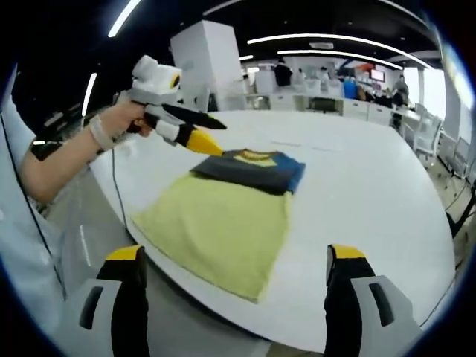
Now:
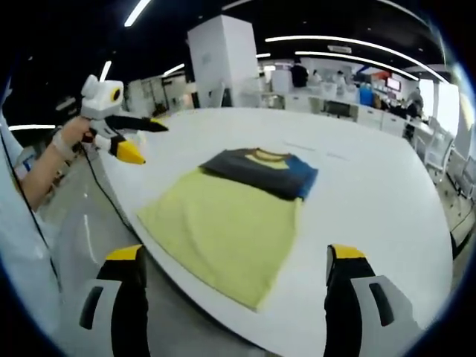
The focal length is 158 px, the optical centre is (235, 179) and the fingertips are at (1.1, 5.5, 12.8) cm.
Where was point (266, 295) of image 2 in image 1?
[265, 287]
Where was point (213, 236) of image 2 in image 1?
[208, 235]
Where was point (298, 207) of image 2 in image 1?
[288, 201]
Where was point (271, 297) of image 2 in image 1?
[269, 288]
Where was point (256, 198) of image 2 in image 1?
[246, 196]
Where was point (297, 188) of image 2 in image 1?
[285, 183]
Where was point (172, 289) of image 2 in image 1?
[171, 289]
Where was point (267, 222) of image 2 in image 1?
[259, 217]
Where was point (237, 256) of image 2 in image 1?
[233, 251]
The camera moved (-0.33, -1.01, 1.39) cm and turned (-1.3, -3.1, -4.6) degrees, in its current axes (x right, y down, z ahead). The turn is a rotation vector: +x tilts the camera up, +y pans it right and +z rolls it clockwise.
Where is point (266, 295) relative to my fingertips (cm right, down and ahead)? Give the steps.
Same point in image 1: (265, 287)
Lens distortion: too large to triangulate
Estimated depth ≈ 18.4 cm
Right of the camera ≈ 4.7 cm
Down from the camera ≈ 17.2 cm
Offset = (right, down, depth) - fingertips = (4.7, 17.2, 18.4) - (1.1, 5.5, 12.8) = (3.6, 11.7, 5.6) cm
Would closing now pinch that exact spot? no
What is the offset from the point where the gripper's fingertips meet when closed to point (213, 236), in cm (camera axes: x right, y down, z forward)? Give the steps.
Same point in image 1: (208, 235)
Lens distortion: small
Without the rotation = (208, 235) rotated by (1.3, 3.1, 4.6) degrees = (213, 229)
Parallax in y = 229 - 236 = -7 px, too small to triangulate
Estimated depth ≈ 29.0 cm
Right of the camera ≈ -4.3 cm
Down from the camera ≈ 11.1 cm
Offset = (right, down, depth) - fingertips = (-4.3, 11.1, 29.0) - (1.1, 5.5, 12.8) = (-5.4, 5.6, 16.2) cm
Would closing now pinch that exact spot? no
